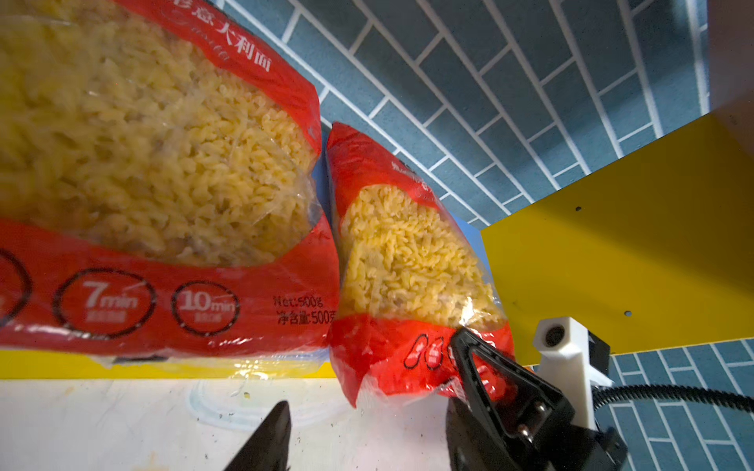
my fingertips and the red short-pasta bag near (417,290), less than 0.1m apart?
yes
